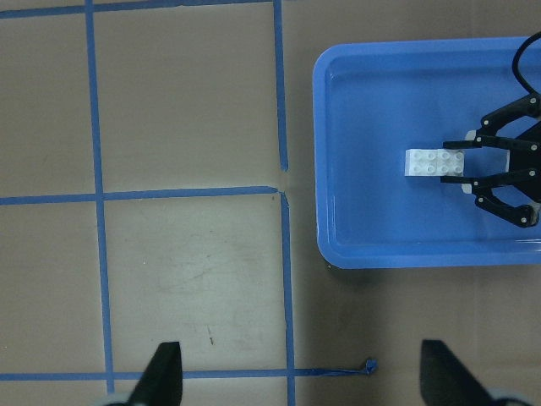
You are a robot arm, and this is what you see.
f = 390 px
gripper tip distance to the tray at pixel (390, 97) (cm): 40.2
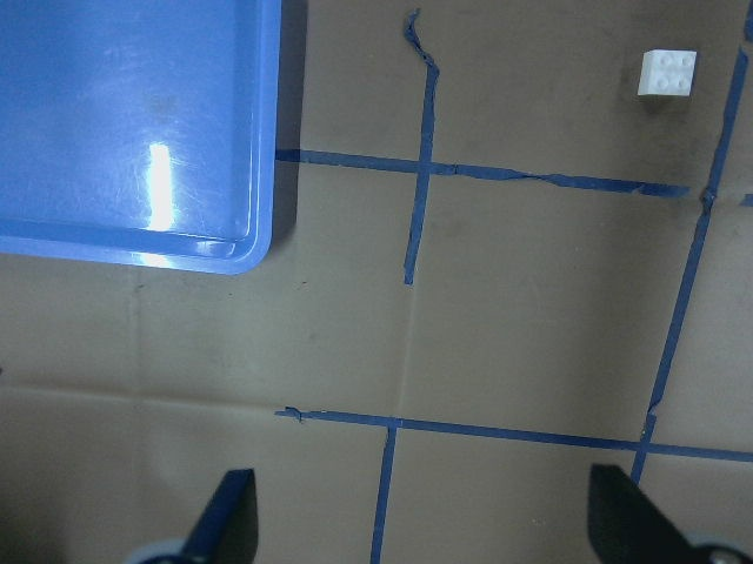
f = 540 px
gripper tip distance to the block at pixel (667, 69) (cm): 38.6
